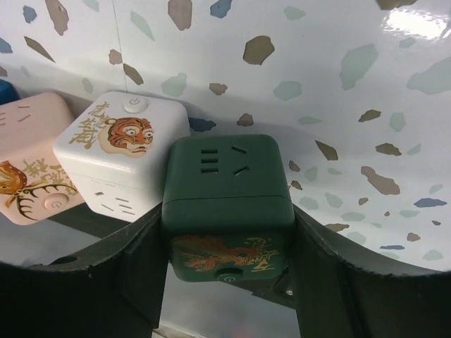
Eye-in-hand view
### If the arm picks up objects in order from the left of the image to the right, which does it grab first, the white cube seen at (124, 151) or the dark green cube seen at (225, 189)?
the white cube

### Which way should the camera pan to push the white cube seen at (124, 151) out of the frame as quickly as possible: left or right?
right

